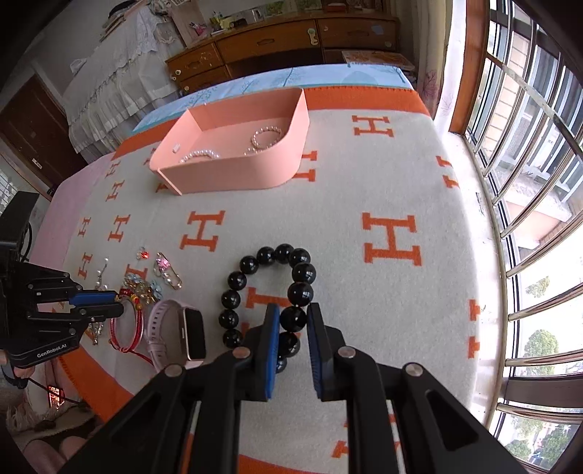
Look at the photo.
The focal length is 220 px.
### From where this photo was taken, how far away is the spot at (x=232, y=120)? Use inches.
~10.6 inches

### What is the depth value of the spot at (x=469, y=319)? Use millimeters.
~122 millimeters

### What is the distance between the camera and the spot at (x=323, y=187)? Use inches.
~7.8 inches

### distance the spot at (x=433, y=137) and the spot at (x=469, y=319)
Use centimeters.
~20.0 centimeters

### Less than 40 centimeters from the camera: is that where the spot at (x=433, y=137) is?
yes

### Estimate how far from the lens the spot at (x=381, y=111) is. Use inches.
~9.1 inches

